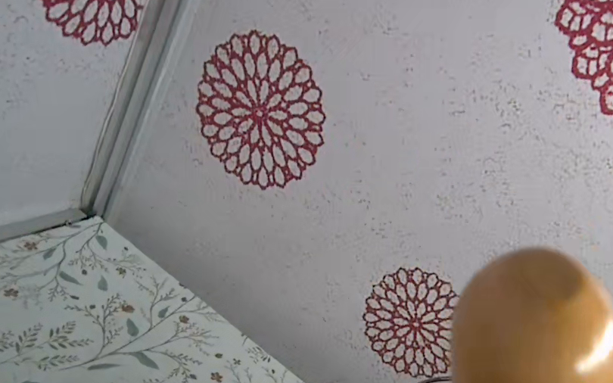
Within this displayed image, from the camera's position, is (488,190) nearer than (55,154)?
Yes

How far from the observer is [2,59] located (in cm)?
67.3

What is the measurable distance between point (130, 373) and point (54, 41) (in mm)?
380

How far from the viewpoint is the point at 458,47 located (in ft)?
2.12

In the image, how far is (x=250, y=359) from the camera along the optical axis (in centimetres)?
76.9

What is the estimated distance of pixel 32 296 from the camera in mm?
706

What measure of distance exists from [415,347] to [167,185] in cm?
46.2

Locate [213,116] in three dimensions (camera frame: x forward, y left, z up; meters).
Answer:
(0.834, 0.126, 0.099)

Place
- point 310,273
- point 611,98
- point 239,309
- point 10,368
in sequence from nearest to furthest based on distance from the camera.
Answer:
point 611,98 < point 10,368 < point 310,273 < point 239,309

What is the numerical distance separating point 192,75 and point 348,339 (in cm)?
43.6

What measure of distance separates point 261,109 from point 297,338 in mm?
343

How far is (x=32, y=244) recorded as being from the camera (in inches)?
30.68

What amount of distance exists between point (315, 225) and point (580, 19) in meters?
0.45

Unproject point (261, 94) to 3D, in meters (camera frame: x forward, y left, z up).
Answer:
(0.791, 0.054, 0.125)

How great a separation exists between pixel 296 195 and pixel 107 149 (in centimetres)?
29.4

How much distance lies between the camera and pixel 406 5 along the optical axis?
2.194ft

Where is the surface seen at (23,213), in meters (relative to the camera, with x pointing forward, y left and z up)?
(0.826, 0.373, -0.038)

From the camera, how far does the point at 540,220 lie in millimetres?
633

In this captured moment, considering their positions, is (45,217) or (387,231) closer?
(387,231)

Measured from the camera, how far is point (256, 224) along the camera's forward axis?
0.84 meters

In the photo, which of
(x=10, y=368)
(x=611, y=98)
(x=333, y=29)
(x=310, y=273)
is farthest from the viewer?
(x=310, y=273)

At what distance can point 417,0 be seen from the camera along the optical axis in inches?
26.04
